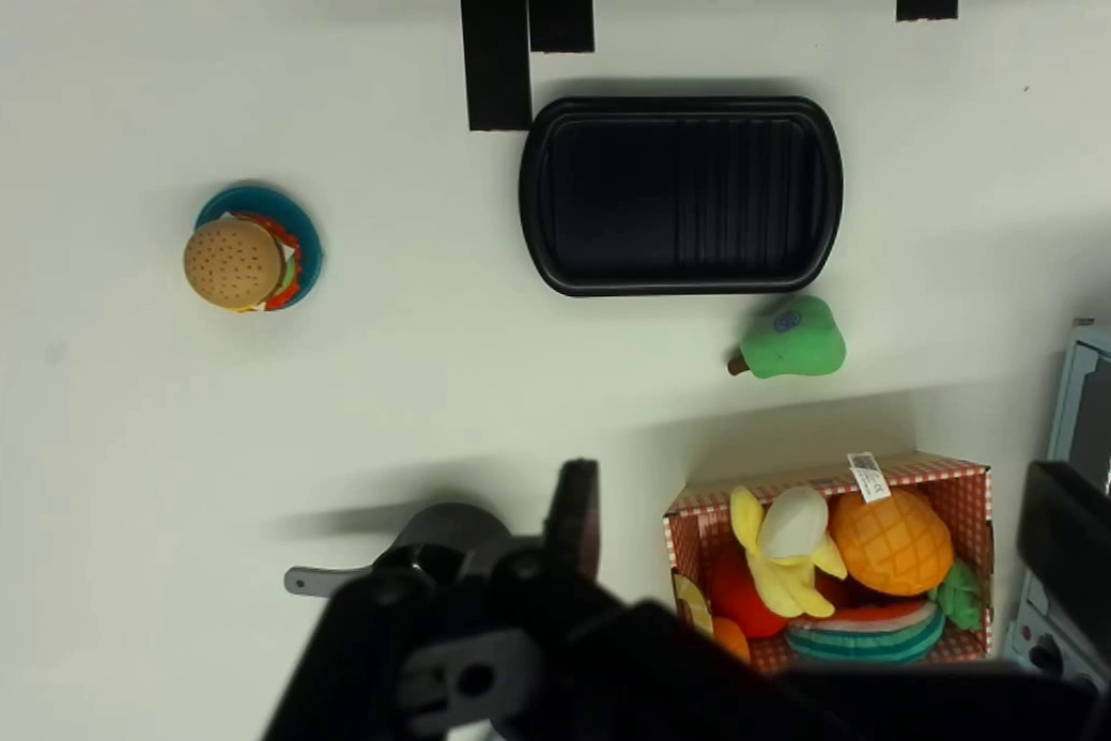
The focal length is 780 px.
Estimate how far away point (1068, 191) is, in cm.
67.4
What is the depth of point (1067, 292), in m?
0.700
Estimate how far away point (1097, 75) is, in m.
0.648
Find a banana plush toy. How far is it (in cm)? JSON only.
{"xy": [777, 577], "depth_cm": 61.4}
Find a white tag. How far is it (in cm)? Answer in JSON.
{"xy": [869, 476], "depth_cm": 61.4}
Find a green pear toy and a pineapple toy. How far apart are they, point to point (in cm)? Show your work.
Green pear toy: pixel (791, 339), depth ≈ 63.6 cm
Pineapple toy: pixel (893, 538), depth ≈ 61.6 cm
Offset in the image plane ≈ 17.5 cm
Depth offset = 63.6 − 61.6 = 2.0 cm
Distance = √(offset in the image plane² + depth offset²) = √(17.5² + 2.0²) = 17.6 cm
